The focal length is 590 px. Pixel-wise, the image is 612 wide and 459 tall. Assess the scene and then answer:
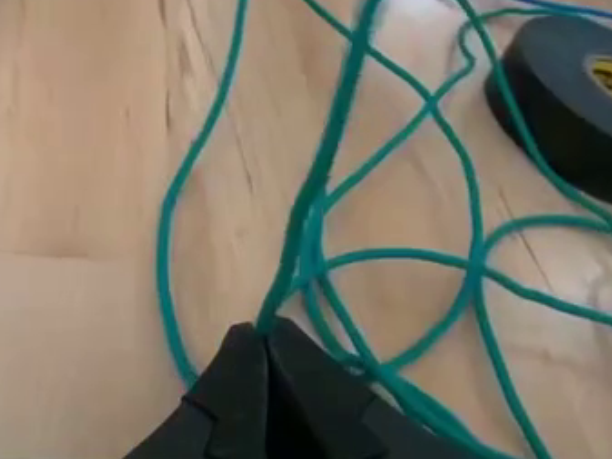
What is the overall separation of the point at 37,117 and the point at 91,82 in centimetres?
2.1

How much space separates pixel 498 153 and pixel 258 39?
0.275 feet

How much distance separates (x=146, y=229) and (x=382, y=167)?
7.3cm

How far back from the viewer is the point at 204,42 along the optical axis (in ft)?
0.59

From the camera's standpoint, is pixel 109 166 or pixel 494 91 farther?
pixel 494 91

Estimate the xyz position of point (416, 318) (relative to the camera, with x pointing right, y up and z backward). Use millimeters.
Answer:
(25, -20, -140)

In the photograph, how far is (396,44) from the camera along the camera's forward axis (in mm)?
219

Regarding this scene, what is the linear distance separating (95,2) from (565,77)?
0.15 m

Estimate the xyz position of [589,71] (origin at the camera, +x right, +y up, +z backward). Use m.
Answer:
(0.089, 0.051, -0.206)

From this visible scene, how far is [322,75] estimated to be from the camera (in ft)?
0.63

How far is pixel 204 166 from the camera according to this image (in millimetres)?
147

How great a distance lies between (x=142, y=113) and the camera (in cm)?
15.2

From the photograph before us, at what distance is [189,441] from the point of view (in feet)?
0.20

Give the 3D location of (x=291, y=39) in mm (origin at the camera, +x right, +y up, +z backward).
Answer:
(-6, 63, -198)

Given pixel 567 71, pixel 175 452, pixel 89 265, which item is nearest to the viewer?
pixel 175 452

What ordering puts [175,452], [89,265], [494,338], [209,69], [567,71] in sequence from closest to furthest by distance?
1. [175,452]
2. [89,265]
3. [494,338]
4. [209,69]
5. [567,71]

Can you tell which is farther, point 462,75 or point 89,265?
point 462,75

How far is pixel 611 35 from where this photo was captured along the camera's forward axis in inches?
9.12

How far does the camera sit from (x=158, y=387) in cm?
10.7

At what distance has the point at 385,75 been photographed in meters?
0.20

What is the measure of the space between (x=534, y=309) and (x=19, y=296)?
4.82 inches

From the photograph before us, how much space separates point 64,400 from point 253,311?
0.04 metres

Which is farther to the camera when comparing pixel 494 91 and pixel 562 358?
pixel 494 91
